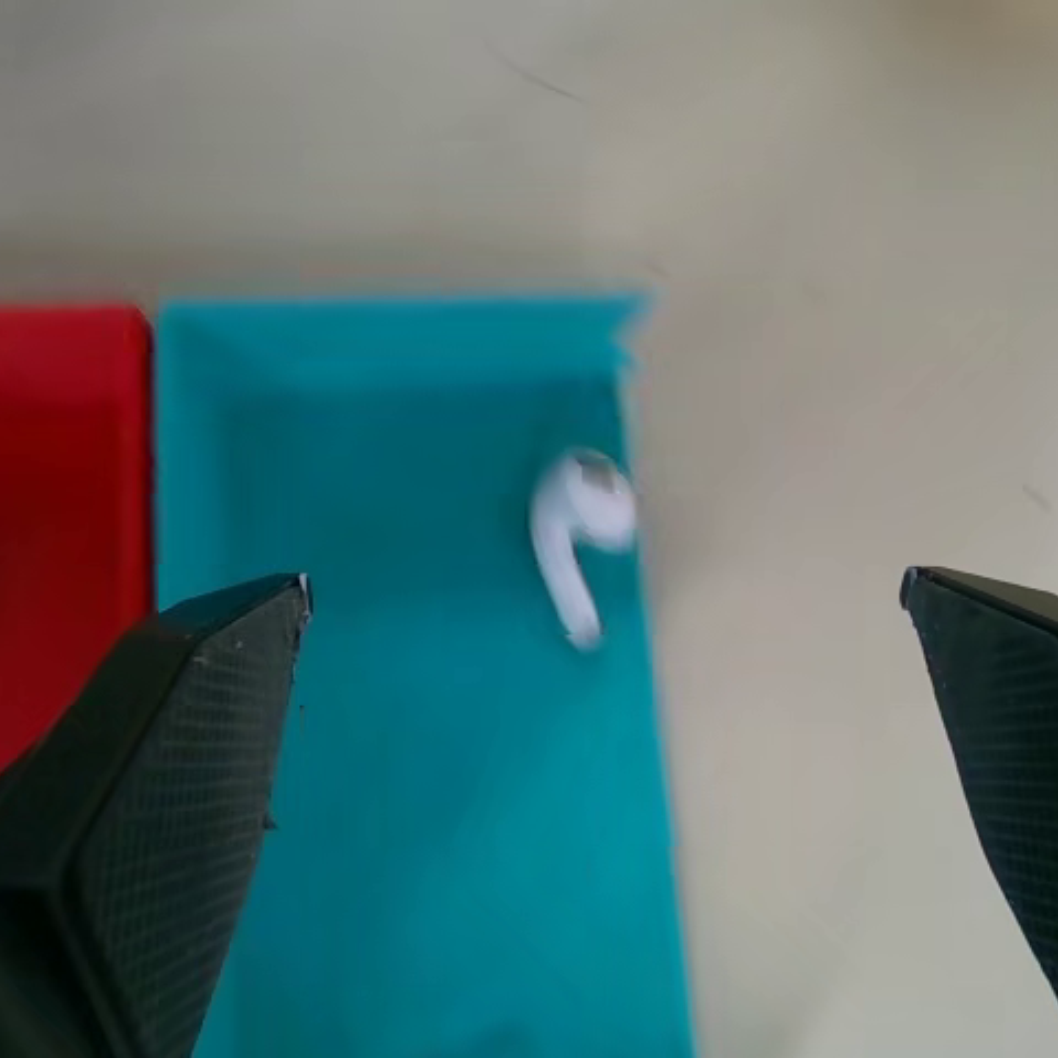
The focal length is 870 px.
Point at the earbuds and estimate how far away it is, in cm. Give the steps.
Pixel: (576, 530)
Edges: (583, 450), (583, 649)
Size in pixels = 649 - 450 = 199 px
True size ≈ 3.4 cm
Depth = focal length × true size / size in pixels = 870 × 3.4 / 199 = 14.9 cm
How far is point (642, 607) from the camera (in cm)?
15.7
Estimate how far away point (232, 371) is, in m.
0.147
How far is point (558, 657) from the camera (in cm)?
15.1
